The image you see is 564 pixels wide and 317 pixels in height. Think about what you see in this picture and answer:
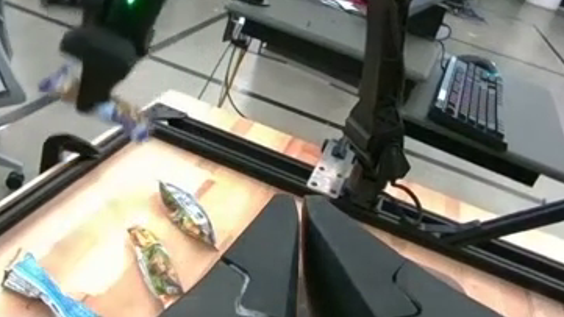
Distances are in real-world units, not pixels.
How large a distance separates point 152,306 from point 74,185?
0.728ft

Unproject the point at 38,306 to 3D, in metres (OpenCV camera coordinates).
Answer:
(-0.239, 0.145, 0.489)

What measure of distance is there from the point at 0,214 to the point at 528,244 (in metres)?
0.766

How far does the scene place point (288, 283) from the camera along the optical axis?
0.225ft

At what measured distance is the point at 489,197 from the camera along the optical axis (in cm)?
277.8

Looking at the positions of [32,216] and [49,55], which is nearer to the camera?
[32,216]

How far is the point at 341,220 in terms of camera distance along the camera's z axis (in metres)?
0.092

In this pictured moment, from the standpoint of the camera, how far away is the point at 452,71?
48.99 inches

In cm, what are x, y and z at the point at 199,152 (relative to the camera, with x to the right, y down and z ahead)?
(-13.3, -1.1, 80.5)

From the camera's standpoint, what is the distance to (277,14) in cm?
109.3

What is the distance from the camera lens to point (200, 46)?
139.41 inches

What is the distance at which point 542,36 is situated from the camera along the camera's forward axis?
5.453 metres

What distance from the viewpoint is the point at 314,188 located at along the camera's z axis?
784 mm

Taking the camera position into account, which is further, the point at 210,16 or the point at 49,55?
the point at 210,16

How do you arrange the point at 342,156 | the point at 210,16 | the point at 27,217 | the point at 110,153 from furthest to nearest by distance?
the point at 210,16 → the point at 342,156 → the point at 110,153 → the point at 27,217

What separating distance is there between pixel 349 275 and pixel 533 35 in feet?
19.937

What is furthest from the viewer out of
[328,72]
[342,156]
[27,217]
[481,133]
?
[328,72]

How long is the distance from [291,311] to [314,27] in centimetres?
106.3

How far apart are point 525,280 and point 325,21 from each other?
674mm

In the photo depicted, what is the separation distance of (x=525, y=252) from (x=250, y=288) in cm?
82.4

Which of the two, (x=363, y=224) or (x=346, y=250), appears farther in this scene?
(x=363, y=224)

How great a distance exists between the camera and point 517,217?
70.9 cm

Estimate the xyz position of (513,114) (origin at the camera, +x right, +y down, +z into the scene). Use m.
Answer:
(0.512, -0.099, 1.149)
